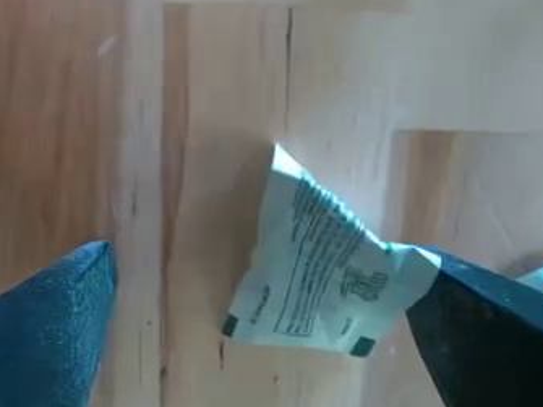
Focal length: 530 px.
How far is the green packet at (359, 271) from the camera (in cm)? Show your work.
Actual size ≈ 3.2 cm
Edge pixels: (257, 242), (425, 290)
Apparent size = √((425 − 257)² + (290 − 242)²) = 175 px
Distance = focal length × actual size ÷ apparent size = 530 × 3.2 ÷ 175 = 9.7 cm
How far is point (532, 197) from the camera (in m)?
0.112
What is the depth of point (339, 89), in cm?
10.6
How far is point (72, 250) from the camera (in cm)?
11.1
